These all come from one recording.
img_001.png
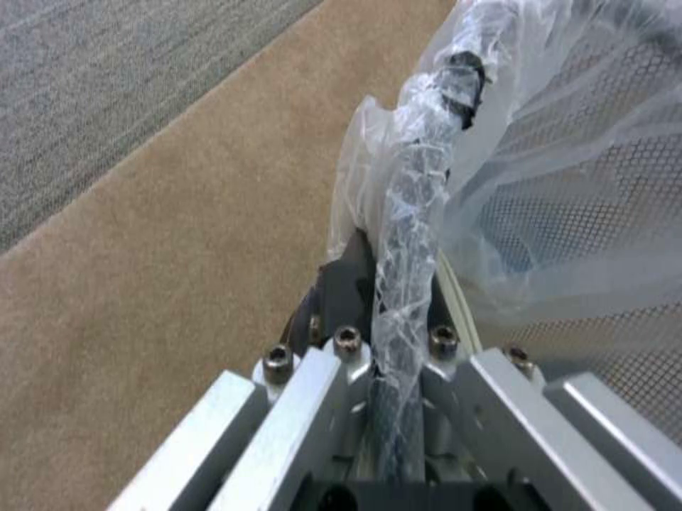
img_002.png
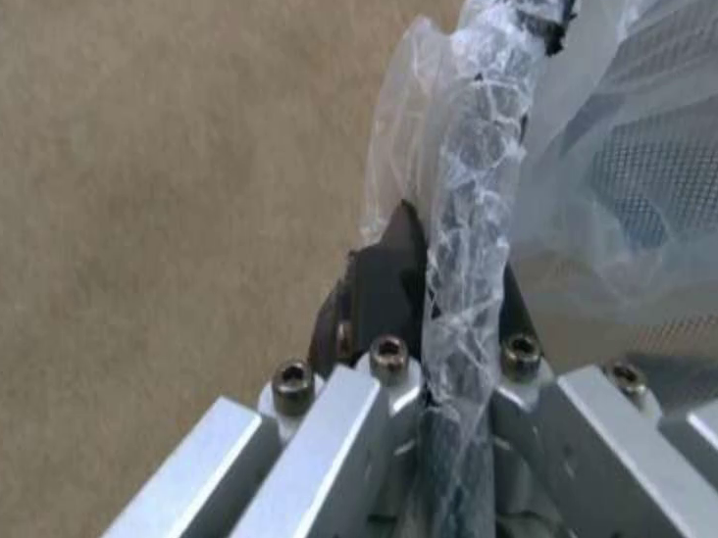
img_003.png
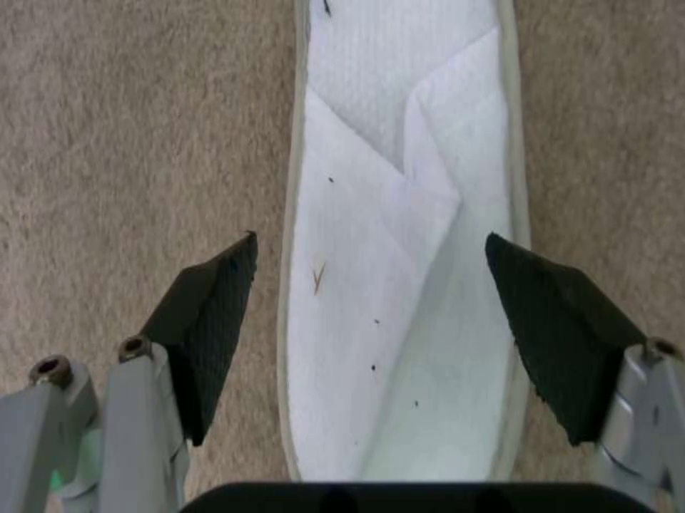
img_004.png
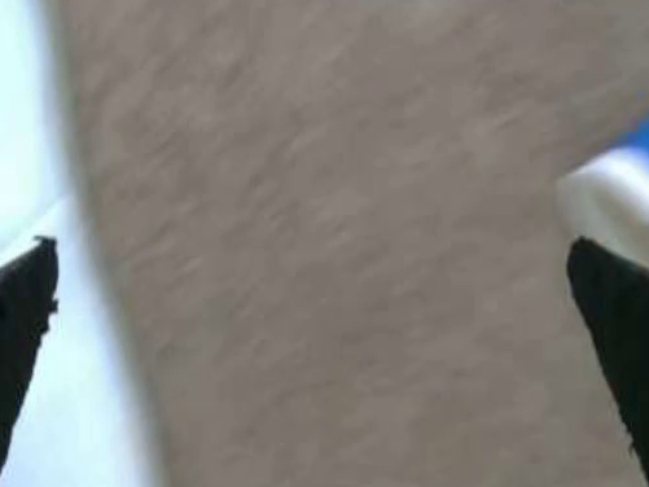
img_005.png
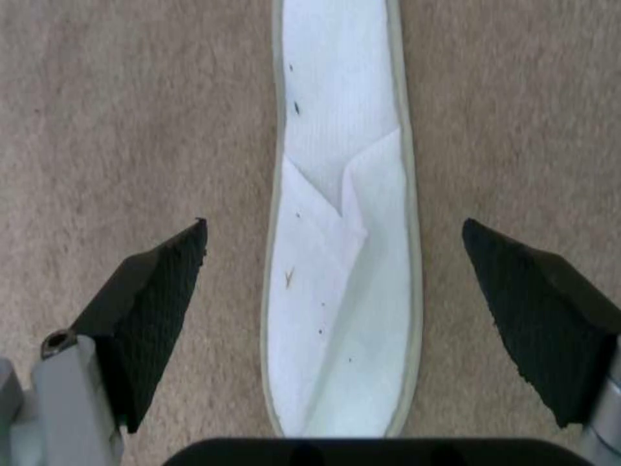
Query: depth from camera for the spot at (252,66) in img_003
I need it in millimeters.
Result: 155
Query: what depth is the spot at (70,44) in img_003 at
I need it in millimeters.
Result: 187
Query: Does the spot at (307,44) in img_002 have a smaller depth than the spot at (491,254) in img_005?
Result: No.
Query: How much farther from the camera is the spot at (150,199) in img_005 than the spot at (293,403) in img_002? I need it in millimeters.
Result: 155
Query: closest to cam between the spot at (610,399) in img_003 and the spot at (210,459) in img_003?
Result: spot at (610,399) in img_003
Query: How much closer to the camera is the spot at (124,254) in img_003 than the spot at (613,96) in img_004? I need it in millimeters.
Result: 137
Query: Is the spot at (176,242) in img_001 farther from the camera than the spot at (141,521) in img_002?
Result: Yes.
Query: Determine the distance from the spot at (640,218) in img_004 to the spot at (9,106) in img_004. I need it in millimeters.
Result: 278
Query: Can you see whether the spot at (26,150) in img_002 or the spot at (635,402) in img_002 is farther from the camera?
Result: spot at (26,150) in img_002
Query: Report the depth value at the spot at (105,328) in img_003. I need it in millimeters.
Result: 197
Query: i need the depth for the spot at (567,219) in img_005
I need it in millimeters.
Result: 160
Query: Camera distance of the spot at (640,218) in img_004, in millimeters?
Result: 290
